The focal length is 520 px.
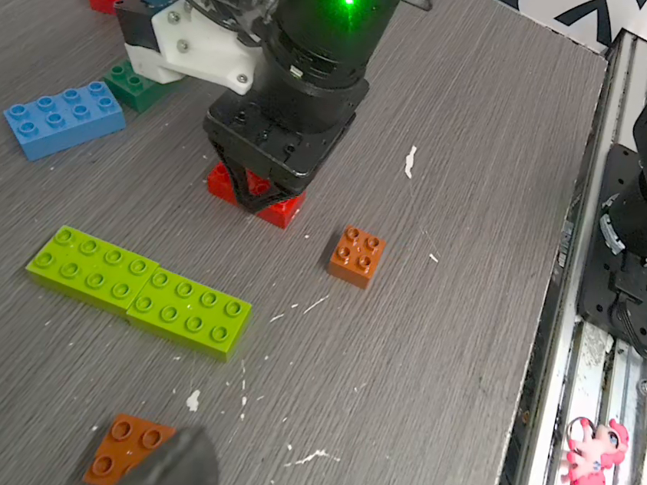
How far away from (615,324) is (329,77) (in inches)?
11.58

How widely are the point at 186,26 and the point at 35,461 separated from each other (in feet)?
0.771

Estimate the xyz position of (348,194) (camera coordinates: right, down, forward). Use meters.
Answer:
(0.024, -0.039, 0.434)

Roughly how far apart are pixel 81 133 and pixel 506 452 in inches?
14.53

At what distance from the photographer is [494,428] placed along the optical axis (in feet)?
1.171

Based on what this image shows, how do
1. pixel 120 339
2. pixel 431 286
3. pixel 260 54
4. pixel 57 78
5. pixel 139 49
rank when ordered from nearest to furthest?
pixel 260 54 < pixel 139 49 < pixel 120 339 < pixel 431 286 < pixel 57 78

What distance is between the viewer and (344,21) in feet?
0.814

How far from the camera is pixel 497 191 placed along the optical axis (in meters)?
0.451

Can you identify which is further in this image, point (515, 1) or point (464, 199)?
point (515, 1)

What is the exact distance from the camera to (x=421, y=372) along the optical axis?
1.218ft

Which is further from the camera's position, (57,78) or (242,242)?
(57,78)

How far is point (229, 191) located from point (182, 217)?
0.036m

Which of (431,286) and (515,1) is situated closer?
(431,286)

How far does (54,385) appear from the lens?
35.5cm

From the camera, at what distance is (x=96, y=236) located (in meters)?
0.400

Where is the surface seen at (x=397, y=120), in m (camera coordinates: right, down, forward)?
(0.072, -0.109, 0.477)

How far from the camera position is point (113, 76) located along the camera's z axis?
0.440m

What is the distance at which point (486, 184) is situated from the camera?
0.453m

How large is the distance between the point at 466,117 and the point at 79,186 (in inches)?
12.79

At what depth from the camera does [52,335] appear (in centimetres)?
36.7

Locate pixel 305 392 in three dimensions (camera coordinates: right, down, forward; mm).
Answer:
(-6, 88, 361)

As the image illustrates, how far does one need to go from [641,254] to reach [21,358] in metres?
0.447

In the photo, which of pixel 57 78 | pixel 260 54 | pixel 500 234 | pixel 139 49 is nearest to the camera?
pixel 260 54
